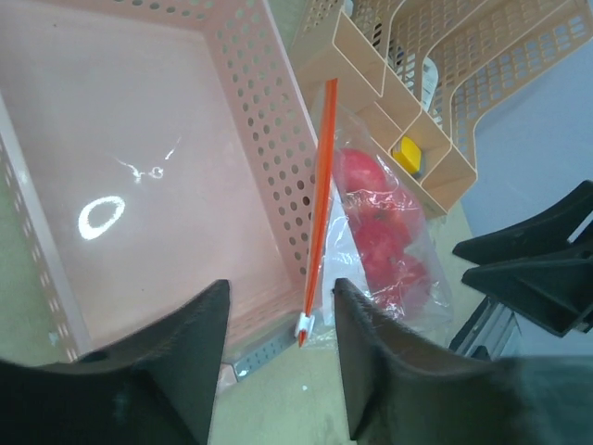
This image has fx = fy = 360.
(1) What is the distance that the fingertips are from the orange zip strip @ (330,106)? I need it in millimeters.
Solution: The separation between the fingertips and the orange zip strip @ (330,106) measures 234 mm.
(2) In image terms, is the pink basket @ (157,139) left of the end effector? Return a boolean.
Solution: true
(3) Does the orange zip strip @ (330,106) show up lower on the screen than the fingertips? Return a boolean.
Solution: False.
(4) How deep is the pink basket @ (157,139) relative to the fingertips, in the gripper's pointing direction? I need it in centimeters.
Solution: For the fingertips to be even with the pink basket @ (157,139), the arm must advance 16.9 cm.
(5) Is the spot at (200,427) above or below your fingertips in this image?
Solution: In the image, the spot at (200,427) is below the fingertips.
